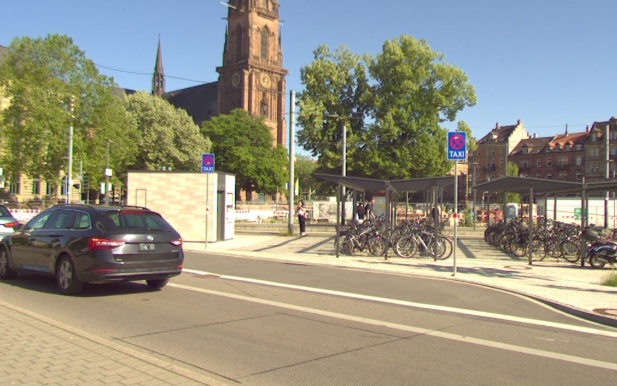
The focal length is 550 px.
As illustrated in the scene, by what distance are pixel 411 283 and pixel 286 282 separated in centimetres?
258

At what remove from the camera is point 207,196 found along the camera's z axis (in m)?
22.4

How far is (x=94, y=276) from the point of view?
345 inches

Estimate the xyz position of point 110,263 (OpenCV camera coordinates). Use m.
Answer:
(-3.07, 1.06, 8.78)

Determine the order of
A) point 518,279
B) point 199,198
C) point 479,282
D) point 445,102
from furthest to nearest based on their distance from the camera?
point 445,102 > point 199,198 > point 518,279 > point 479,282

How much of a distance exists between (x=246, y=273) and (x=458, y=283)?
498 centimetres

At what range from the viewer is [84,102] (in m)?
63.1

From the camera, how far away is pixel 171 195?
22745 mm

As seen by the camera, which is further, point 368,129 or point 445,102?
point 368,129

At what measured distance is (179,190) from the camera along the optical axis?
22.7 meters

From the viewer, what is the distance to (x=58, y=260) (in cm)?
950

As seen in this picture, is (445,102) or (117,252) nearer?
(117,252)

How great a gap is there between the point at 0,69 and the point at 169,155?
2112 centimetres

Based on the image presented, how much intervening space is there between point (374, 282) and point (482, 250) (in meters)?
10.9

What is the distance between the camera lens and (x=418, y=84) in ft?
189

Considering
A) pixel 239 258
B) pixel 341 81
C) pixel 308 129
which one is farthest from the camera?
pixel 341 81

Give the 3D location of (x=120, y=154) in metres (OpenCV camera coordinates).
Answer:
(-22.40, -4.45, 67.38)

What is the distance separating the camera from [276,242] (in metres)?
24.1

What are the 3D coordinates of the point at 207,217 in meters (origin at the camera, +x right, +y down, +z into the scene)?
(-4.05, 0.97, 22.48)

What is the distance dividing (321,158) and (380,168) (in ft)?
29.6

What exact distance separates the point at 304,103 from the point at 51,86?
2843 cm

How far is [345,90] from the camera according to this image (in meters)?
68.9

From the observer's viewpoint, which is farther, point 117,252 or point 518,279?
point 518,279
